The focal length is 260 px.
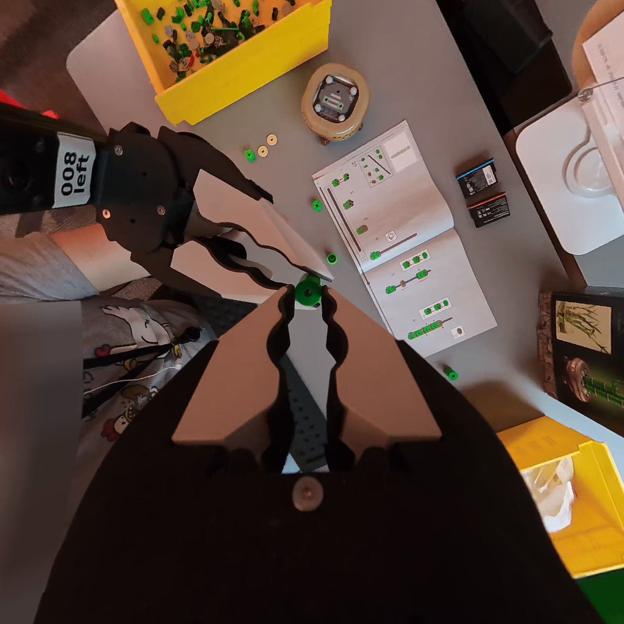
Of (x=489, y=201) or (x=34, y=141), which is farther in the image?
(x=489, y=201)

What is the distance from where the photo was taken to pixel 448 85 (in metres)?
0.42

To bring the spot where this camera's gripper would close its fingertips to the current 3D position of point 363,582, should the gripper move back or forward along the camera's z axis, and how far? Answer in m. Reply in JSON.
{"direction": "back", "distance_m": 0.113}

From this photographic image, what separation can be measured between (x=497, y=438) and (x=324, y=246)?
442 mm

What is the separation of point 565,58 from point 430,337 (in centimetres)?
47.2

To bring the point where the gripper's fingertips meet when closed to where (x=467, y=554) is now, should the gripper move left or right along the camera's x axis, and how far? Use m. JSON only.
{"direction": "right", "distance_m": 0.027}

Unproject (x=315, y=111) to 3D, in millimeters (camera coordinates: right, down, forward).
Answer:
(5, -308, 403)

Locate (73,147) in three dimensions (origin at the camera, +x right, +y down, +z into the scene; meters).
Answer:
(-0.128, -0.089, 0.141)

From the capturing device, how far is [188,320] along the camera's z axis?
1.835 ft

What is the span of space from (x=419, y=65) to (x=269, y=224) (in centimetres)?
47.5

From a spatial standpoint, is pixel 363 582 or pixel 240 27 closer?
pixel 363 582

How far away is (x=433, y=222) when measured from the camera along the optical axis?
437 millimetres

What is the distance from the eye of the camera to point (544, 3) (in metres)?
0.39

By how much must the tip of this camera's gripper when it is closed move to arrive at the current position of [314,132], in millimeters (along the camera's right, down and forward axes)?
(5, -270, 260)

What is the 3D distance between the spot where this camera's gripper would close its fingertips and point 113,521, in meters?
0.12

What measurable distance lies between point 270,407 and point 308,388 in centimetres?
47.2

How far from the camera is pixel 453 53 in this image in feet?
1.35

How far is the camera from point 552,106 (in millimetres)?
410

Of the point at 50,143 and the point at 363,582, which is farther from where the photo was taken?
the point at 50,143

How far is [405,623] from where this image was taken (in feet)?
0.12

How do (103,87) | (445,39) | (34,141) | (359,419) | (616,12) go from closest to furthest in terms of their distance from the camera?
(359,419)
(34,141)
(616,12)
(445,39)
(103,87)

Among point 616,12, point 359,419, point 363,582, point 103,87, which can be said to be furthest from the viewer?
point 103,87

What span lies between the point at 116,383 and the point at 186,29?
0.59 meters

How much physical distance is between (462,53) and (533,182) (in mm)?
235

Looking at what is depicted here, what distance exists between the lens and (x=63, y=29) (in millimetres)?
1134

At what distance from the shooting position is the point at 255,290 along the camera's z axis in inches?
6.55

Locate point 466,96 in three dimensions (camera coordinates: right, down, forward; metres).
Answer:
(0.248, -0.345, 0.419)
